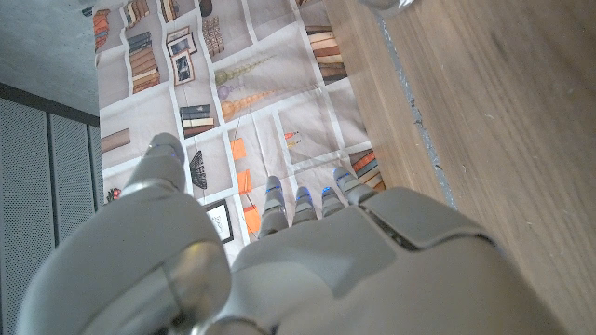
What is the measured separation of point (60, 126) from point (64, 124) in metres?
0.02

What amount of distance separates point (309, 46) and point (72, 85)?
1.37m

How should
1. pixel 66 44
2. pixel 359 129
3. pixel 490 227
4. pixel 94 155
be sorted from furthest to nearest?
1. pixel 94 155
2. pixel 66 44
3. pixel 359 129
4. pixel 490 227

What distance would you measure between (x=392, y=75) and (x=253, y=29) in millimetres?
511

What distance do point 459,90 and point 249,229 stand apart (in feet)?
1.60

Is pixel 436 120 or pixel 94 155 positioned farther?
pixel 94 155

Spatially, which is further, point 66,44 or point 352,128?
point 66,44

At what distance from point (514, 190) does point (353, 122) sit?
412mm

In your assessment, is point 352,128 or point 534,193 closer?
point 534,193

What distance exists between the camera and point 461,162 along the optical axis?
0.712ft

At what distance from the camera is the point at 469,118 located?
0.620ft

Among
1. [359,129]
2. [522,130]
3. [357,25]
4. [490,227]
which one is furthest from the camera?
[359,129]

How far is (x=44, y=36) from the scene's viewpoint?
90.2 centimetres

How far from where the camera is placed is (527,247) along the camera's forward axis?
0.17 metres

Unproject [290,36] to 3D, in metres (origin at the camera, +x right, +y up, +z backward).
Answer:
(-0.009, 0.372, -0.622)

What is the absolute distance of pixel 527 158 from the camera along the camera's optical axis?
0.486 feet

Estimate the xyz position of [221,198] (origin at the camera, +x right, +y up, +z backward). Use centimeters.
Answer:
(-19.8, -6.7, -57.4)

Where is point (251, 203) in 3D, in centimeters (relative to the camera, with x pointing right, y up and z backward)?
(-11.0, -7.6, -55.4)

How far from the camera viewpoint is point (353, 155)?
0.54 metres

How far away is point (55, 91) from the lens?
115.4 centimetres

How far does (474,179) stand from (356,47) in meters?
0.34

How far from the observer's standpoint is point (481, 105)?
17.3 centimetres

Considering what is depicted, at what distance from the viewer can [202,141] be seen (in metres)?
0.62
